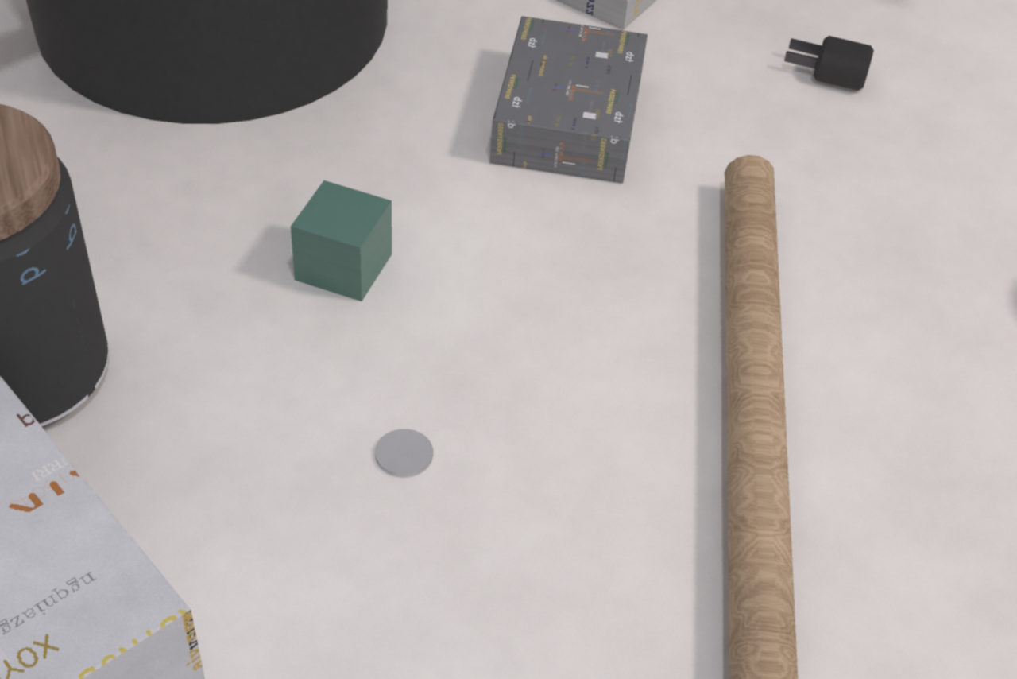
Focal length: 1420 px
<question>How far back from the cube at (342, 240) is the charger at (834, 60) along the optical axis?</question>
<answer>141 millimetres</answer>
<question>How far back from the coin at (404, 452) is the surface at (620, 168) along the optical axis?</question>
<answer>118 millimetres</answer>
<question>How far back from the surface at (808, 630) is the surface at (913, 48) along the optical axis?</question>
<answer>265 millimetres</answer>
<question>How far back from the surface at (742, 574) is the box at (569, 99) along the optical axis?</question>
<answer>178 millimetres</answer>
